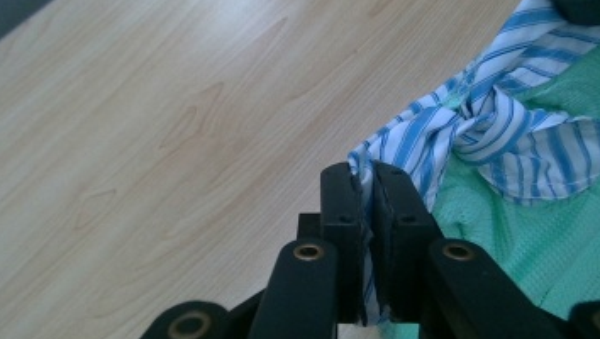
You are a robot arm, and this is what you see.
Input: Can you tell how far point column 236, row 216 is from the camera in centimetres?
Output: 21.8 cm.
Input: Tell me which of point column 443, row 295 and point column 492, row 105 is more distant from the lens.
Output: Point column 492, row 105.
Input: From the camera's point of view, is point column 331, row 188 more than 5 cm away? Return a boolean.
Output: True
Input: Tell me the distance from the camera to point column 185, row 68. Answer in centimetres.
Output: 27.4 cm.
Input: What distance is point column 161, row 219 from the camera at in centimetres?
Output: 22.5 cm.
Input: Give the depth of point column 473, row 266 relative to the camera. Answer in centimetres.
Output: 6.3 cm.
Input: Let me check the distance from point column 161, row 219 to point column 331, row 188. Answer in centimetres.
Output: 16.5 cm.
